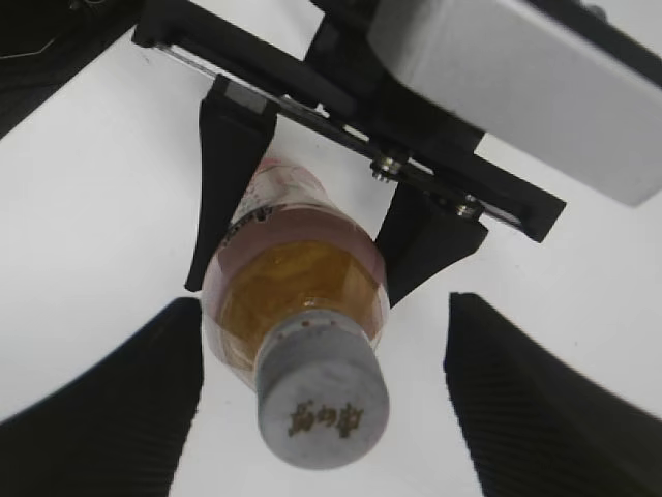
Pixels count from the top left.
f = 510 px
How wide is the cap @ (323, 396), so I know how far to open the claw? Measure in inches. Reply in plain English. The real-world width of the cap @ (323, 396) is close to 1.0 in.
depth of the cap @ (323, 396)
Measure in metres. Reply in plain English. Measured from the camera, the cap @ (323, 396) is 0.100 m away.
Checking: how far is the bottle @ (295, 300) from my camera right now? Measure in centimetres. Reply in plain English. The distance between the lens and the bottle @ (295, 300) is 12.8 cm.
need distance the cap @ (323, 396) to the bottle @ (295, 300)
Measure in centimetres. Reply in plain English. Measured point to point, the cap @ (323, 396) and the bottle @ (295, 300) are 3.2 cm apart.
